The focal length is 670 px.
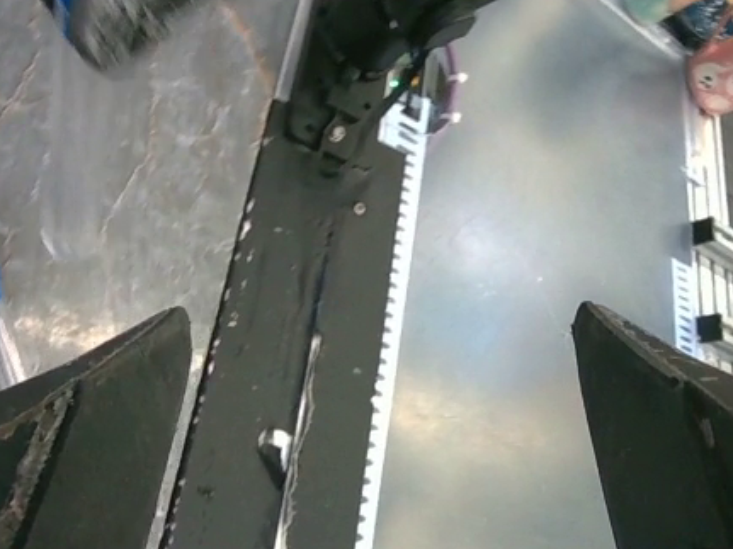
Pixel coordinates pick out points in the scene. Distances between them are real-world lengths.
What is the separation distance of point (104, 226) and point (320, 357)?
14.9 cm

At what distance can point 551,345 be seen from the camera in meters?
0.551

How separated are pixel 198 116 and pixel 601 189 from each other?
410mm

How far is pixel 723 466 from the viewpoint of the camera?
3.23 inches

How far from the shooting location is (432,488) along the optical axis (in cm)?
45.1

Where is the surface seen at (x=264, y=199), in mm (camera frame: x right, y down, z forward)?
(-65, -48, 425)

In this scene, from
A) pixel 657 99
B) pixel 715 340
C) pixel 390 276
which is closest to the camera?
pixel 390 276

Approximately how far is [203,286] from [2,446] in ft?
1.037

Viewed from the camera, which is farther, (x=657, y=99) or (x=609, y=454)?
(x=657, y=99)

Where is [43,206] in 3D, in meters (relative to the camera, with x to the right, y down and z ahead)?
(-0.168, -0.036, 0.349)

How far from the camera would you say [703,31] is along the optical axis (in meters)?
0.811

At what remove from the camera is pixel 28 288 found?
0.337 meters

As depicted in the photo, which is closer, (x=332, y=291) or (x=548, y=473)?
(x=332, y=291)

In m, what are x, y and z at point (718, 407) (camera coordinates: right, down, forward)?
(0.046, 0.017, 0.087)

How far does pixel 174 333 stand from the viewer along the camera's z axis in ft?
0.457

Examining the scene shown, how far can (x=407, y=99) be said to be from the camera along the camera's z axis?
52.1cm

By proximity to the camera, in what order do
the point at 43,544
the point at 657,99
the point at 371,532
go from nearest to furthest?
the point at 43,544
the point at 371,532
the point at 657,99

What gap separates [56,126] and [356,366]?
0.226 m

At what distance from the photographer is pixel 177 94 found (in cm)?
40.7

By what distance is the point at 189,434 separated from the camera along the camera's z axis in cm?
36.9

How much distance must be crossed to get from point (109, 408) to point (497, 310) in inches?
17.32

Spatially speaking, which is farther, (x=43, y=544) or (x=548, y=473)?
(x=548, y=473)

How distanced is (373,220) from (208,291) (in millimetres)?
134
